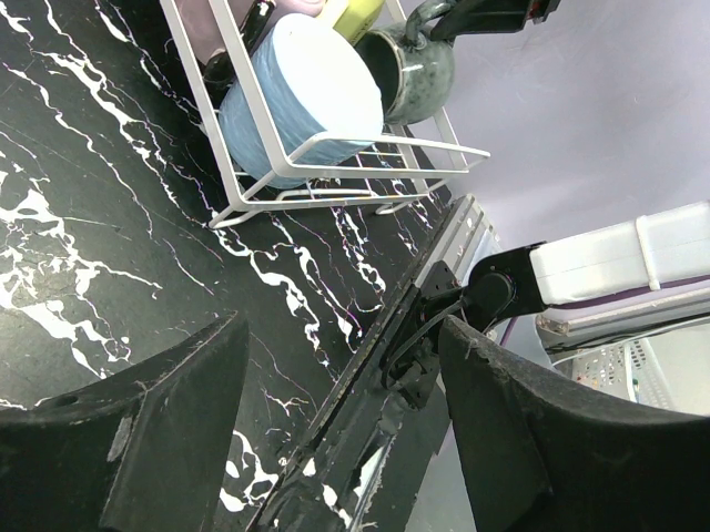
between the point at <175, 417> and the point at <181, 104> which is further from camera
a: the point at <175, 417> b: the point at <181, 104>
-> b
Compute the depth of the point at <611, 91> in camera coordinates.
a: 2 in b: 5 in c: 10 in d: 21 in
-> d
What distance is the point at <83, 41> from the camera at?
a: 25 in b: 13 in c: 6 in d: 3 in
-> b
